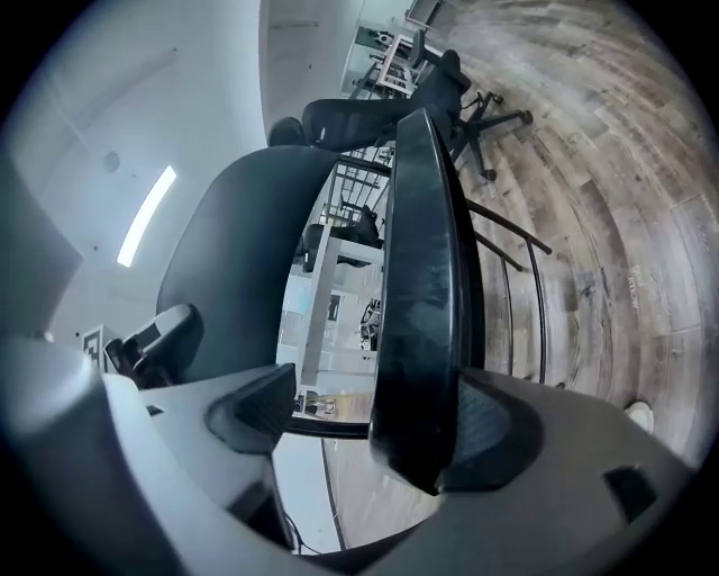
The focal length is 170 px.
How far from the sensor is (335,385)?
1.827ft

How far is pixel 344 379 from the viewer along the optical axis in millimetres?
573
